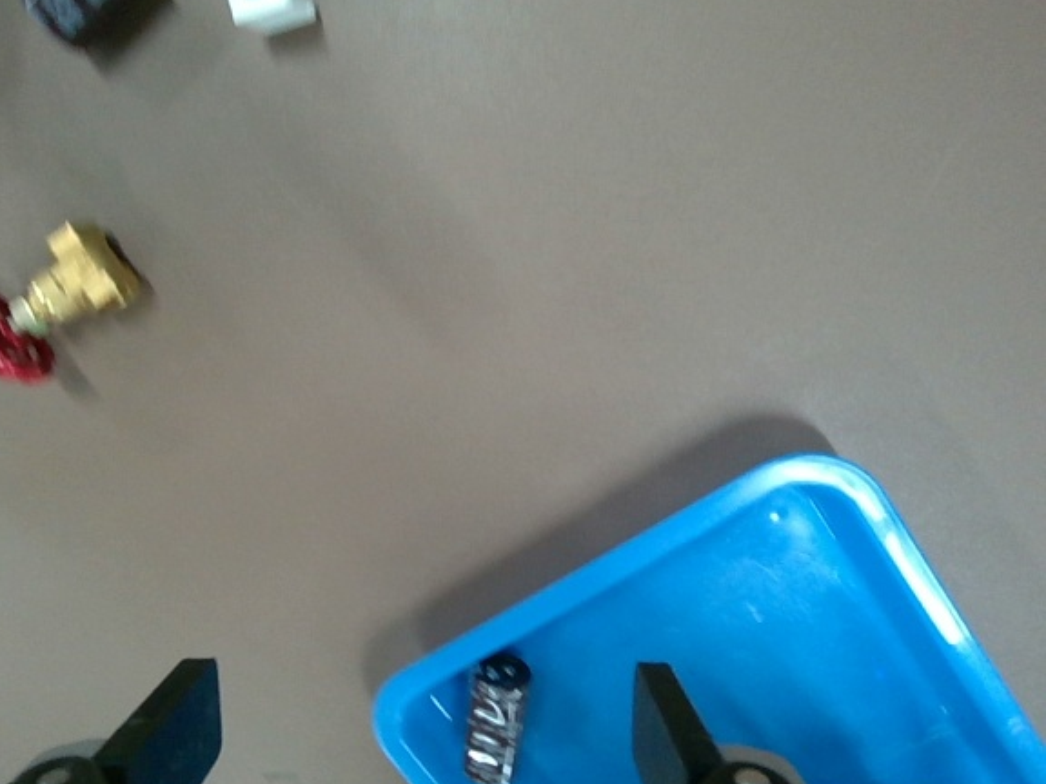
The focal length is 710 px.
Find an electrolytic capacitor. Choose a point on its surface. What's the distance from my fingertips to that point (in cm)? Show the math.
Where the fingertips would meet: pixel (426, 700), depth ≈ 16.4 cm
Electrolytic capacitor: pixel (498, 694), depth ≈ 33.6 cm
Ahead = object depth - fingertip depth = 33.6 - 16.4 = 17.2 cm
Right of the fingertips ≈ 2.4 cm
Down from the fingertips ≈ 6.2 cm
Straight-line distance = sqrt(ahead^2 + right^2 + down^2) = sqrt(17.2^2 + 2.4^2 + 6.2^2) = 18.4 cm
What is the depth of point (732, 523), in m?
0.328
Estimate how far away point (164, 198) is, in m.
0.321
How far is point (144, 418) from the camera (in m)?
0.353
